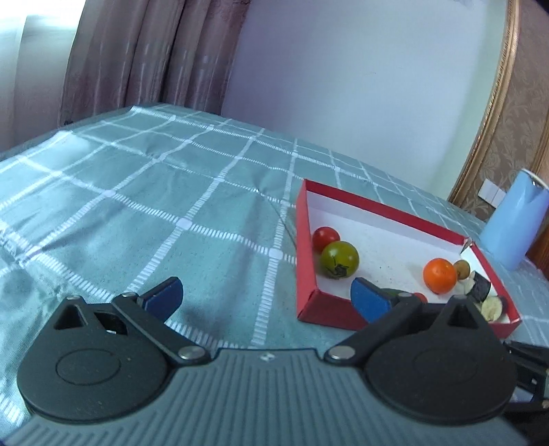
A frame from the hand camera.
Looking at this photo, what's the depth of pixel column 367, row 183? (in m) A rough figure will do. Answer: around 0.50 meters
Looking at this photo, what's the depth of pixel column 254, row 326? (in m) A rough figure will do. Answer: around 0.16 meters
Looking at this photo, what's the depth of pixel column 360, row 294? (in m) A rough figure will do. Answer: around 0.12 meters
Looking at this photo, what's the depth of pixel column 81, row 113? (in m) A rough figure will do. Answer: around 0.61 meters
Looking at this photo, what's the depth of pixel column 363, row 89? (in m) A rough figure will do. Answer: around 1.00 meters
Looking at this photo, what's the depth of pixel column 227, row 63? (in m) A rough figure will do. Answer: around 1.15 meters
